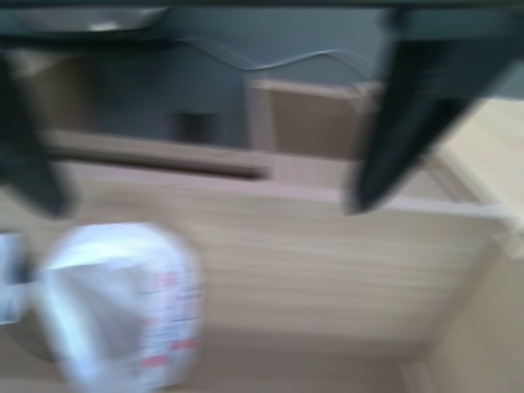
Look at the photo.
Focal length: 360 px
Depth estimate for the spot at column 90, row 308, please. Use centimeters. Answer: 53.9 cm
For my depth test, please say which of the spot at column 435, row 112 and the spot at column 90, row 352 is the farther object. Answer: the spot at column 90, row 352
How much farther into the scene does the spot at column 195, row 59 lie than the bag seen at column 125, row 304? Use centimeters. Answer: 49.4 cm
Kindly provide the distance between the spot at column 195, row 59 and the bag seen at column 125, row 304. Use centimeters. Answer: 74.6 cm
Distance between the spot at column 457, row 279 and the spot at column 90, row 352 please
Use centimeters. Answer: 52.8 cm
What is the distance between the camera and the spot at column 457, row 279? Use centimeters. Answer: 53.2 cm
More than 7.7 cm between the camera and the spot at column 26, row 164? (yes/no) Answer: yes
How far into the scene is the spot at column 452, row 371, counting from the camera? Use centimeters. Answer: 55.8 cm
